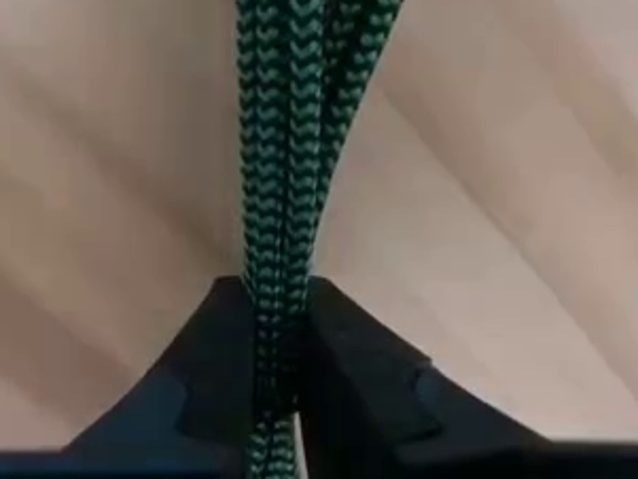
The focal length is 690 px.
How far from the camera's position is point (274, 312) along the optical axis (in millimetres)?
90

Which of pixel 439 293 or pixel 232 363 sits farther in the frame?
pixel 439 293

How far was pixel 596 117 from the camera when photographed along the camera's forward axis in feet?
0.415

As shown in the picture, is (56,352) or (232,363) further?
(56,352)

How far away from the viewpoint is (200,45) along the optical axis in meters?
0.107

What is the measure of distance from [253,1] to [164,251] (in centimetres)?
5.6

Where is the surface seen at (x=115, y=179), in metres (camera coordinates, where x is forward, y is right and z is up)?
(0.112, -0.035, 0.010)

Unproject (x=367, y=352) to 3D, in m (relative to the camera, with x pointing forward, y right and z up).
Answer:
(0.080, 0.005, -0.013)

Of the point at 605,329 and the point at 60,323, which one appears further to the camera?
the point at 605,329

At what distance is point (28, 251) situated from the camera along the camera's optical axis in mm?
114

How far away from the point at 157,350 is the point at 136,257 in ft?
0.063

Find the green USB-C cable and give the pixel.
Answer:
(325, 34)

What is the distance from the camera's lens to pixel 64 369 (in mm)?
123

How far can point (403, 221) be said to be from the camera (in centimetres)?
12.6

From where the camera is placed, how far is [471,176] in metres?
0.126

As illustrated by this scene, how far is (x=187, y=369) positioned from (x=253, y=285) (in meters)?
0.022

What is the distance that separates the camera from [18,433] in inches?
4.97

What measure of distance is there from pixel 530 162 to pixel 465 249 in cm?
1.9
